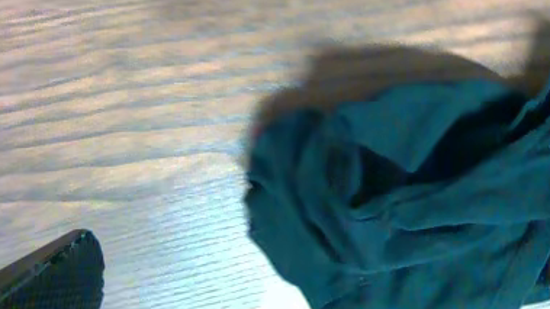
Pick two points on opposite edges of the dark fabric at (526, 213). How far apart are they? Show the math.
True size ≈ 12.3 cm
Edge pixels: (504, 86), (541, 299)
Apparent size = √((541 - 504)² + (299 - 86)²) = 216 px
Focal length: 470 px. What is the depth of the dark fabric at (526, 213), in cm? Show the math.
Distance from the camera = focal length · true size / apparent size = 470 · 12.3 / 216 = 26.8 cm
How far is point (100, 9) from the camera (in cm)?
24.7
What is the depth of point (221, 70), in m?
0.252
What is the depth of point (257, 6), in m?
0.253
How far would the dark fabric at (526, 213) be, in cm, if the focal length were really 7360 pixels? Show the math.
Distance from the camera = focal length · true size / apparent size = 7360 · 12.3 / 216 = 419.1 cm
